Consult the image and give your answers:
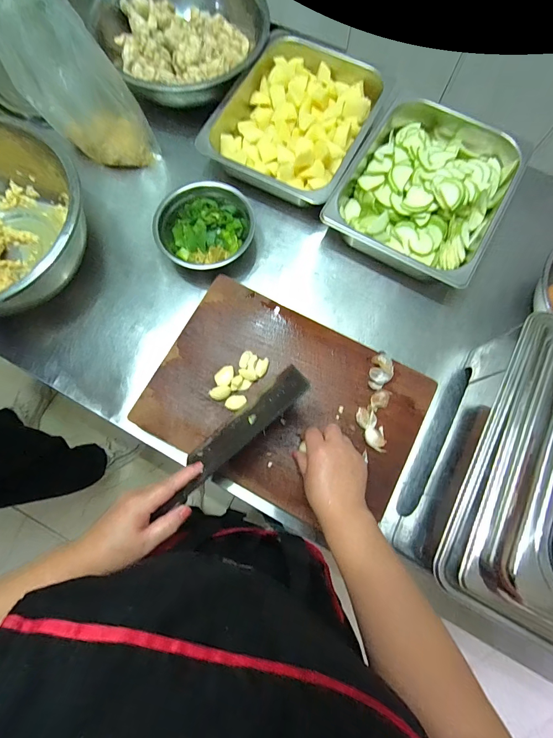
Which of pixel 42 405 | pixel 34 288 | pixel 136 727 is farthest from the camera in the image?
pixel 42 405

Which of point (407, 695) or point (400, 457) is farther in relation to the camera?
point (400, 457)

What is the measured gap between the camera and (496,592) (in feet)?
1.100

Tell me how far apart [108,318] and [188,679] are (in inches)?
21.27

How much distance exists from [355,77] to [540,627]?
2.870 feet

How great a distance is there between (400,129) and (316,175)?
19.7cm

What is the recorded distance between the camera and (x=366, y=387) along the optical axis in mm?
524

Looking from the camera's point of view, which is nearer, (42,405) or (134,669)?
(134,669)

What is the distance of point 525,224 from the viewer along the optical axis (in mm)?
633

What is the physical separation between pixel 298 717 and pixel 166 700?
65 mm

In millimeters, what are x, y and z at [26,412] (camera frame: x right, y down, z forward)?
(-897, 158, 1227)

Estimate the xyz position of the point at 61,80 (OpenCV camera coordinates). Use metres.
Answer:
(-0.329, -0.441, 0.523)

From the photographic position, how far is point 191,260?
602 mm

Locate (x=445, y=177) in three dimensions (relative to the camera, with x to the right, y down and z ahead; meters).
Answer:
(0.277, -0.314, 0.559)

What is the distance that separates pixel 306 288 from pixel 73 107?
1.583ft

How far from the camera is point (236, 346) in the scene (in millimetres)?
537

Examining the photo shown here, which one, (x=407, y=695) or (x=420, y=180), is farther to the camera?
(x=420, y=180)

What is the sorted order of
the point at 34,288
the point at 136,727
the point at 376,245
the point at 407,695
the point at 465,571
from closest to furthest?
the point at 136,727 < the point at 407,695 < the point at 465,571 < the point at 34,288 < the point at 376,245

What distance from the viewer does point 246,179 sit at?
2.043 feet

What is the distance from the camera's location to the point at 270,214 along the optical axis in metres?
0.636

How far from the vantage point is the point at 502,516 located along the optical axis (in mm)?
356

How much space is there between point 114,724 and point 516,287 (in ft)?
2.402

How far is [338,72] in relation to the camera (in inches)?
26.42
